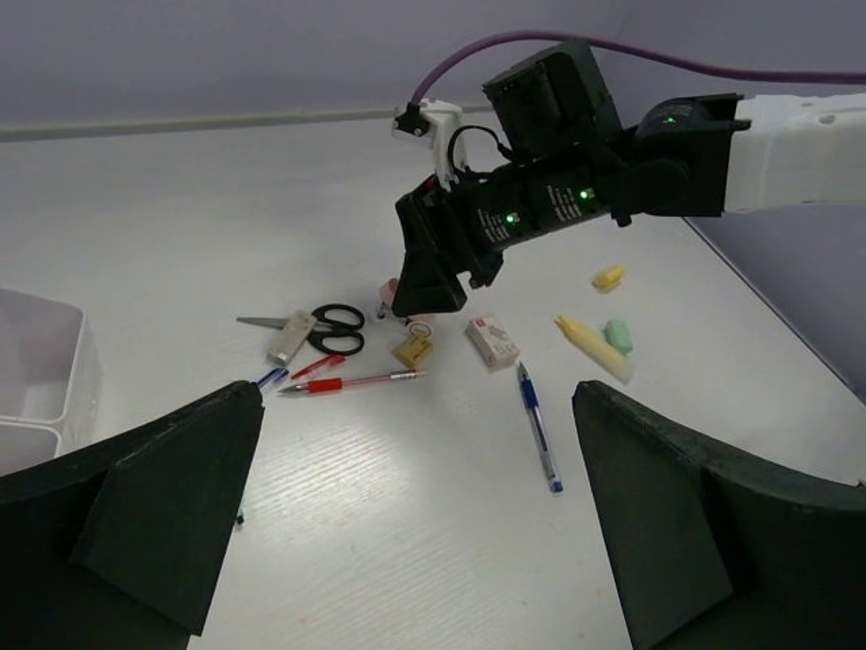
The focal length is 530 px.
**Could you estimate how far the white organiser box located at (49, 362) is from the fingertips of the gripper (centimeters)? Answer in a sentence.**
The gap between the jaw tips and the white organiser box located at (49, 362) is about 36.4 cm.

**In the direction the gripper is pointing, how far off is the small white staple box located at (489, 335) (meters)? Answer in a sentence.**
The fingertips would come level with the small white staple box located at (489, 335) after a forward move of 0.255 m.

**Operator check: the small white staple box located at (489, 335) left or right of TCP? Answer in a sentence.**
To bring the tool in line with the small white staple box located at (489, 335), nudge it right.

